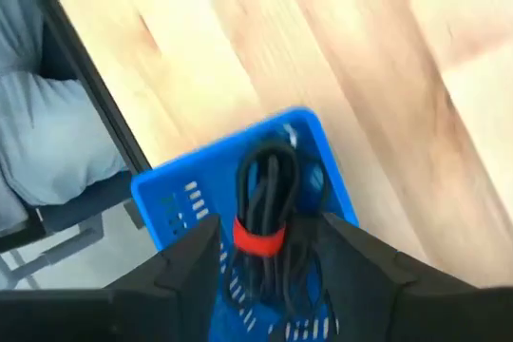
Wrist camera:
The blue bin seen at [169, 199] lies ahead of the gripper tips, along the gripper axis, by 8 cm.
In the photo, the blue bin seen at [169, 199] is found to the left of the gripper.
